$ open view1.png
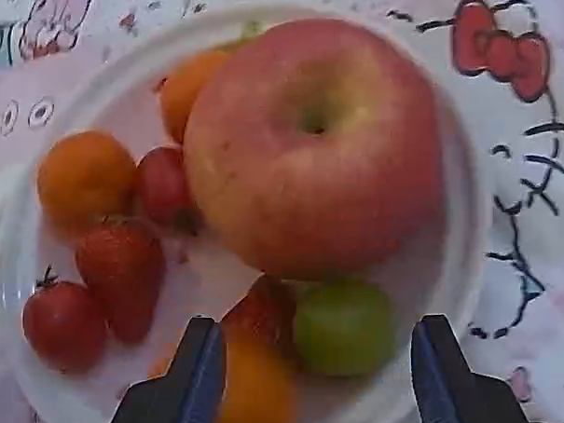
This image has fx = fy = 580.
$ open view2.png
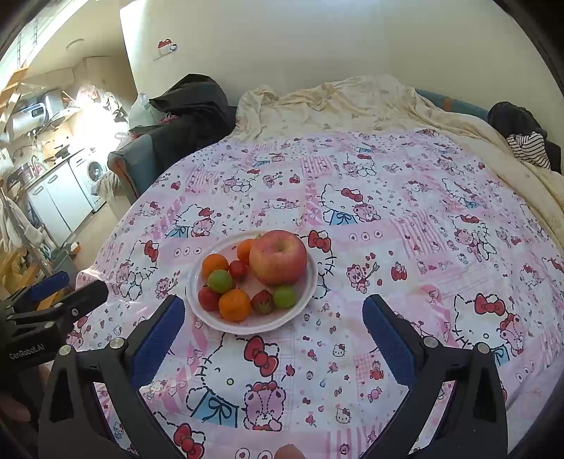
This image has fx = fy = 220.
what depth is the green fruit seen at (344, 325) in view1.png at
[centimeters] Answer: The depth is 16.9 cm.
